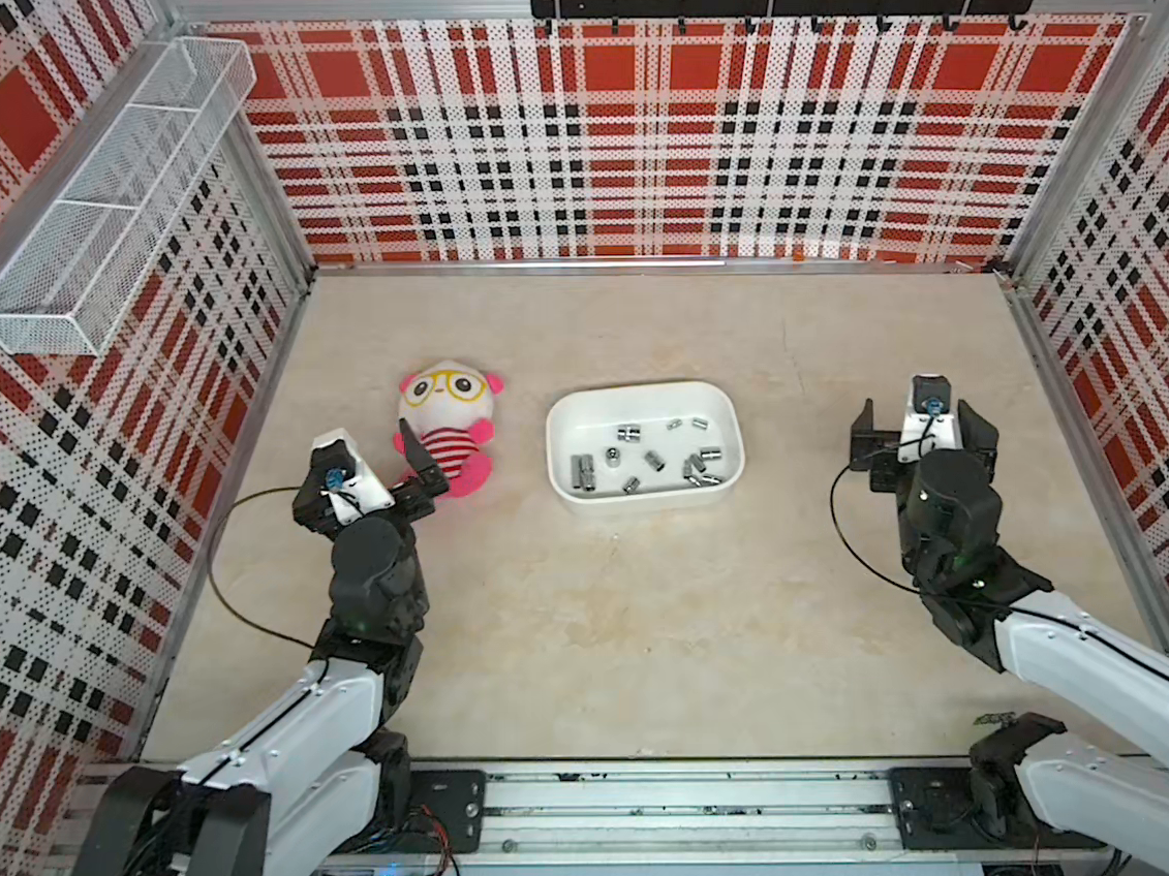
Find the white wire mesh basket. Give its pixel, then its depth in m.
(68, 290), 0.695 m
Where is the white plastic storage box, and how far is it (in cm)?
(608, 441), 102.8 cm
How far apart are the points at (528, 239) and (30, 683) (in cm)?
84.2
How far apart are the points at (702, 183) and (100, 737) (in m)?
1.017
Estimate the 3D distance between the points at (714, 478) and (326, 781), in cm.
54.8
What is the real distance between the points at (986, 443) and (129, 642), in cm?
94.9
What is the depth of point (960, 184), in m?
1.172
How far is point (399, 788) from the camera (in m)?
0.670
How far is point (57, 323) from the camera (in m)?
0.624
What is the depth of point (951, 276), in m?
1.255
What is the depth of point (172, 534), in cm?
93.3
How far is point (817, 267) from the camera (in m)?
1.285
